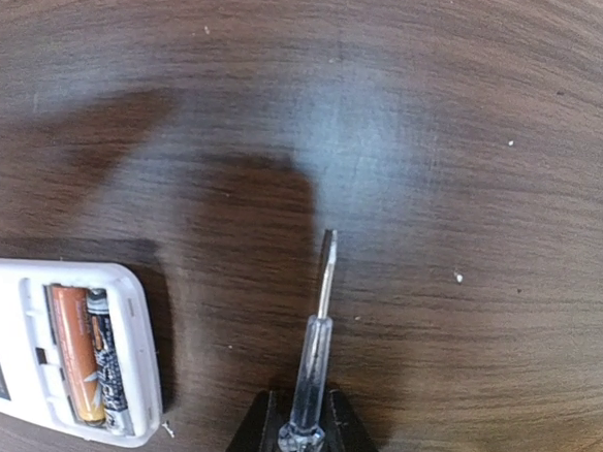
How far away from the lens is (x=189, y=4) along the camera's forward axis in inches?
3.28

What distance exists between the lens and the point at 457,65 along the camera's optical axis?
0.284 ft

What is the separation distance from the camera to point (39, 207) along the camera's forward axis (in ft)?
0.287

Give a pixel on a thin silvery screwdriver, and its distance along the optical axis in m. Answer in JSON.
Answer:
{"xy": [316, 325], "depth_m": 0.091}

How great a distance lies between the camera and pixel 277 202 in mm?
89

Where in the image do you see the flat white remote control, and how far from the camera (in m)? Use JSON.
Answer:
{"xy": [1, 277], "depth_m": 0.072}

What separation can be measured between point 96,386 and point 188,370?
2.8cm

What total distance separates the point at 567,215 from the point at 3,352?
7.10 inches

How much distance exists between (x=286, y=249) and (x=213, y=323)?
0.095ft

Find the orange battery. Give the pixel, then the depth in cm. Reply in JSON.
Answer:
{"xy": [76, 351], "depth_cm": 7.8}

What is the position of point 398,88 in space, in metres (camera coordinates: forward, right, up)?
(0.087, 0.026, 0.037)

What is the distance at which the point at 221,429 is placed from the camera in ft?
0.312

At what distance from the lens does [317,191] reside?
0.089 meters

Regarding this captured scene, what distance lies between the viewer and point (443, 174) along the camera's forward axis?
0.089 metres

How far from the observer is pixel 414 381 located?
0.311ft

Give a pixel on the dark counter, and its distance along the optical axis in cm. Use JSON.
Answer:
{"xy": [455, 129], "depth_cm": 8.8}

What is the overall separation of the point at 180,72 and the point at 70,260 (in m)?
0.064

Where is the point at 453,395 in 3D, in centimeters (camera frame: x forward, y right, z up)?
(9.6, 4.9, -5.4)
